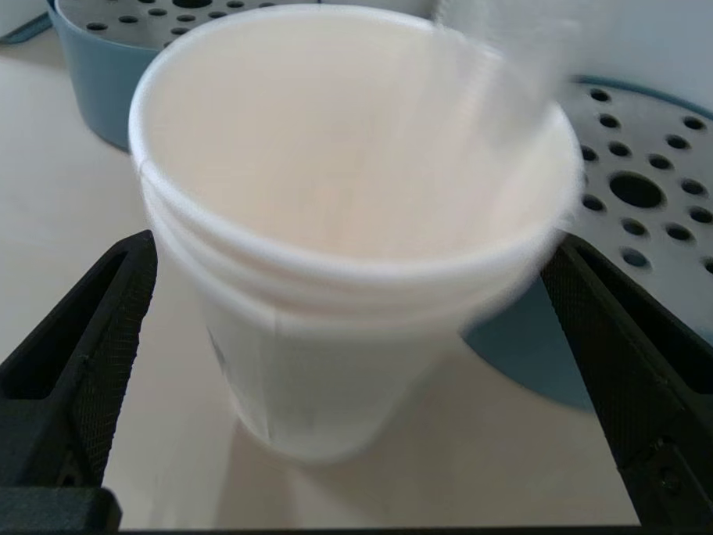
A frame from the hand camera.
The range from the camera to pixel (269, 475) is 14.7 cm.
The picture puts pixel (346, 344) at a depth of 8.7 cm.
The estimated depth of pixel (479, 425) from the camera is 16.7 cm.
